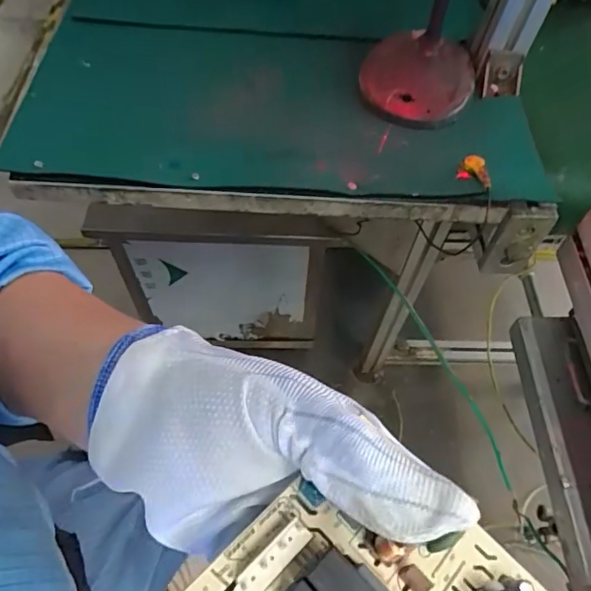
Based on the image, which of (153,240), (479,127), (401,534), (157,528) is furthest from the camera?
(153,240)

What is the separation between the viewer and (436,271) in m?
1.347

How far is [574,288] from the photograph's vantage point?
406 millimetres

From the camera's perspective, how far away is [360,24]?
561mm

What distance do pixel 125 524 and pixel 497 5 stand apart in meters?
0.557

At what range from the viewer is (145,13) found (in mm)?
518

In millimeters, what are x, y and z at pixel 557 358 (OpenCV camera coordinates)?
(244, 59, 473)

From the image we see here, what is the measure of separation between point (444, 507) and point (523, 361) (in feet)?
1.299

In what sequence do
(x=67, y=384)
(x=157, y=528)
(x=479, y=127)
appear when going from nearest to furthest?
(x=157, y=528), (x=67, y=384), (x=479, y=127)

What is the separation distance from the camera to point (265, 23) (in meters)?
0.526

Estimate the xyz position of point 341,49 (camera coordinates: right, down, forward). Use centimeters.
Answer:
(4.7, -25.2, 52.0)

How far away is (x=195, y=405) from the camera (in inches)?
6.99

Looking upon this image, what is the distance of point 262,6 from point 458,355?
2.552ft

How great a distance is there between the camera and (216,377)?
0.583 ft

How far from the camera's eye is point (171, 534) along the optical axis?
0.187 m

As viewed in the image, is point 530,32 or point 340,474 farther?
point 530,32

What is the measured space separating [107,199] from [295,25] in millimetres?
282

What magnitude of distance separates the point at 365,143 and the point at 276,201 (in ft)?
0.364

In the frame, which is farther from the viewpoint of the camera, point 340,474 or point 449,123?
point 449,123

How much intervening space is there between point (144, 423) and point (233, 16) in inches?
18.75

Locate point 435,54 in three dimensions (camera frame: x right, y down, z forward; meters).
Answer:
(0.135, -0.232, 0.488)

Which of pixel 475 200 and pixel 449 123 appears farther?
pixel 449 123

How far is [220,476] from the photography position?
173 millimetres
